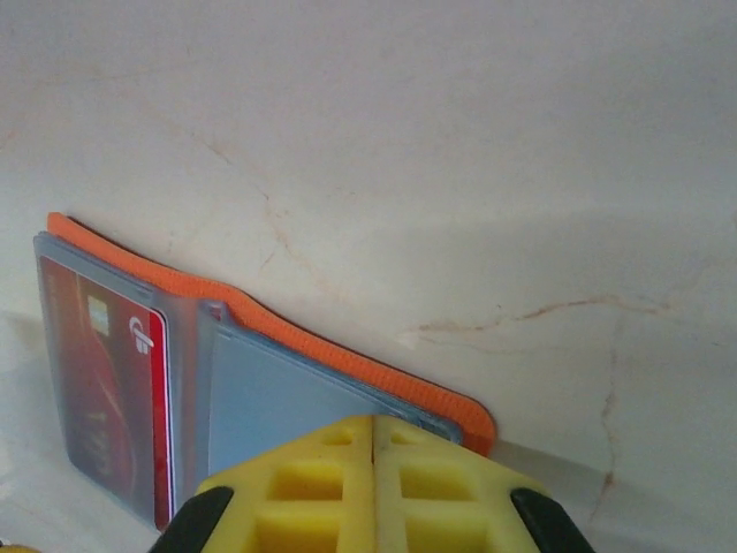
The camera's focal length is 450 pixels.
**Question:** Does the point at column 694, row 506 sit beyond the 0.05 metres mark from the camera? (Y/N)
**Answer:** Y

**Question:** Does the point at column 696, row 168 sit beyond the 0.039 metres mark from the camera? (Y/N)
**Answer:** Y

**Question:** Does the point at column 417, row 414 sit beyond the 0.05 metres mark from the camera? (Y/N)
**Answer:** Y

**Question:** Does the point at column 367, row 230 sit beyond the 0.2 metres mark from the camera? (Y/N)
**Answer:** N

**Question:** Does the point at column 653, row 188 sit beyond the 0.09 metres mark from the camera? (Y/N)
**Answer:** N

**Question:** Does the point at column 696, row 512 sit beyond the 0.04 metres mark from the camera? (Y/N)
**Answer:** Y

